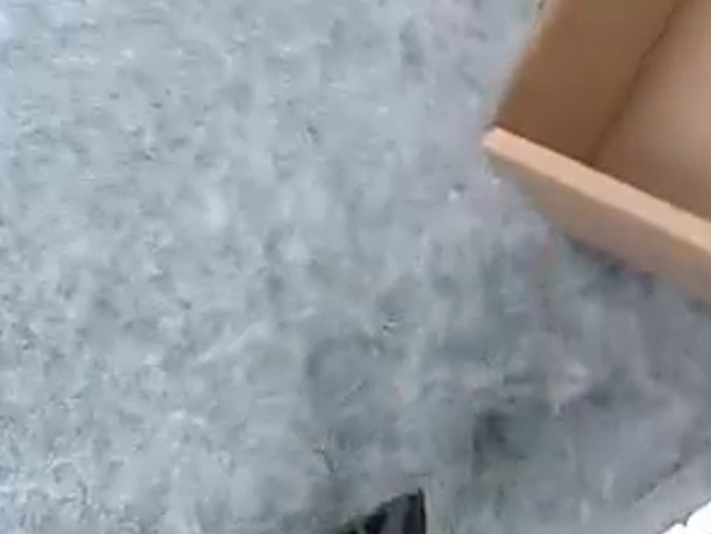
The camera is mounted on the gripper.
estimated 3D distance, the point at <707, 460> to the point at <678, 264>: 4 centimetres
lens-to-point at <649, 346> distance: 23 centimetres
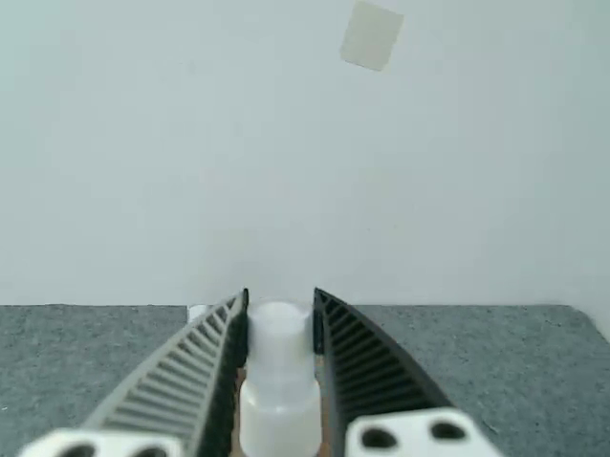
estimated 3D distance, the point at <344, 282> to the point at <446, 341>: 17 centimetres
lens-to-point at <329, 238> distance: 58 centimetres
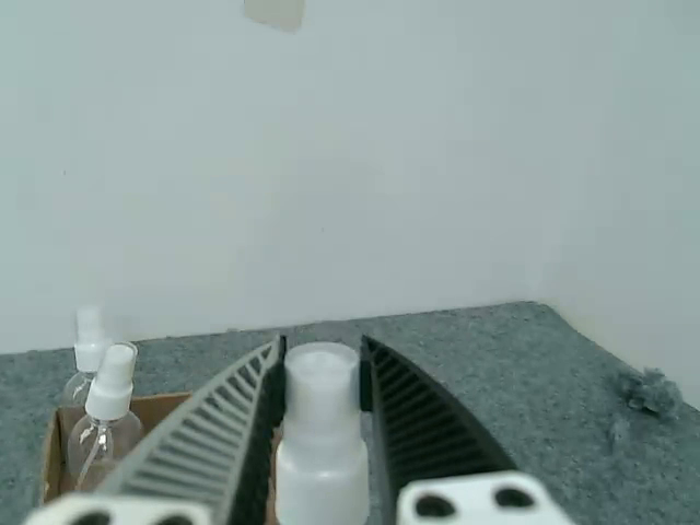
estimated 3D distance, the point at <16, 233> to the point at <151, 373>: 17 centimetres
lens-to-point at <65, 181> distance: 43 centimetres
